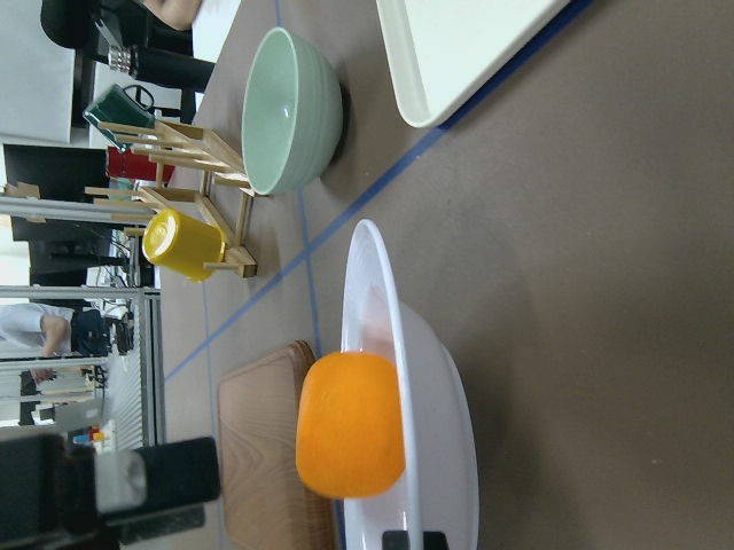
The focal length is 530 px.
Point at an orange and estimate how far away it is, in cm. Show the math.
Pixel: (350, 457)
Endpoints: (350, 352), (350, 496)
Span in the image = 496 - 352 = 144 px
Real span ≈ 6.6 cm
Distance from the camera = focal length · real span / span in the image = 530 · 6.6 / 144 = 24.3 cm
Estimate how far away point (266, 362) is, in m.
0.559
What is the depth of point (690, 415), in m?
0.198
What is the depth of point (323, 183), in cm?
47.8
